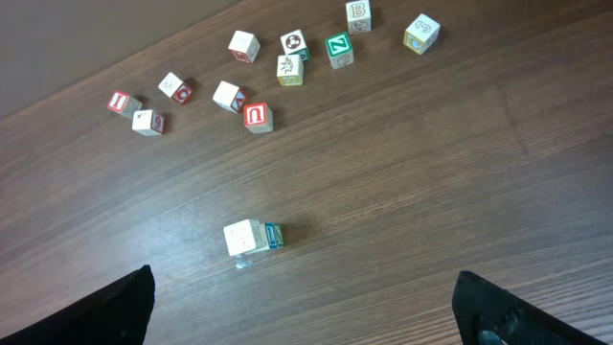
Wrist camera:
Which direction, right or left, do you sweep the pale wooden cube seen at <147, 123> to get it farther from the gripper, as the camera sees it?

Left

Working leftmost-first in the camera view, which should be grasped before the other, the small pale cube seen at <420, 34> or the pale wooden cube seen at <147, 123>?

The pale wooden cube

